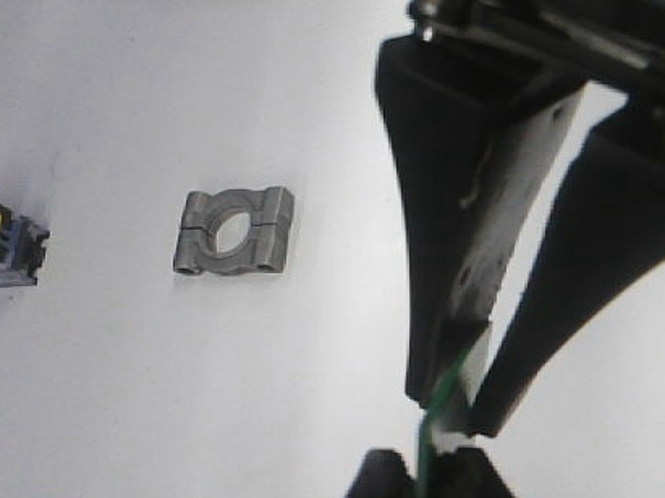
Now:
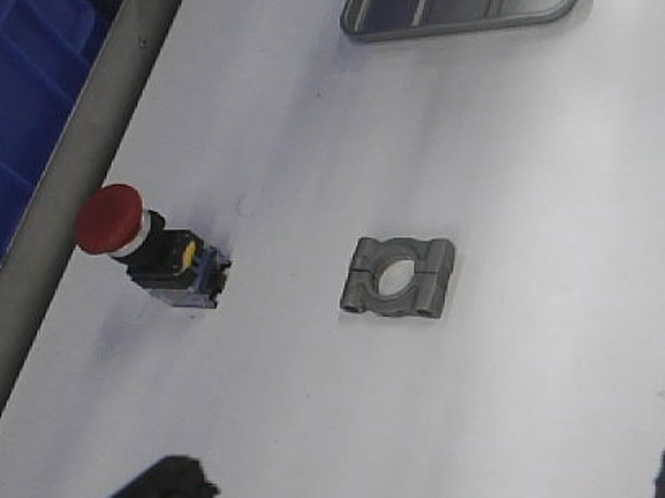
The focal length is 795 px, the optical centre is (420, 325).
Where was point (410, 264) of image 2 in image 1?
[245, 217]
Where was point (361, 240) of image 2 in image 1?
[190, 195]
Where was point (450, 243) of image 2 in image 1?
[287, 190]
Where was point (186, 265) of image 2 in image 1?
out of view
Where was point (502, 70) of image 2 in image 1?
out of view
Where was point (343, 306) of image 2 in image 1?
[177, 269]
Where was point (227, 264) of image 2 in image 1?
[45, 234]
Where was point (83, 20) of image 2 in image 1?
out of view
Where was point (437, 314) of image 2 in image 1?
[280, 268]
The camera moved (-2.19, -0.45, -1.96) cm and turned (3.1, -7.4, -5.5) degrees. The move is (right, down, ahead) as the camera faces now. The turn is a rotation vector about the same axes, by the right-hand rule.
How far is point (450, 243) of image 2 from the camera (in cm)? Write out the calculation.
In image 1: (287, 190)
Lens distortion: small
Without the rotation = (287, 190) rotated by (-3.1, 7.4, 5.5) degrees = (403, 228)
Disparity in x = 403 - 450 = -47 px
Pixels from centre = 403 - 420 = -17 px
Depth = (focal length · move right - pixels from centre · move ahead) / disparity = (795 · (-2.19) - (-17) · (-1.96)) / (-47) = (-1741.05 - 33.32) / (-47) = -1774.37 / (-47) = 37.8 cm
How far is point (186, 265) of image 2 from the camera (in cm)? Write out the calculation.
In image 1: out of view, so can't triangulate
Depth ≈ 40.7 cm
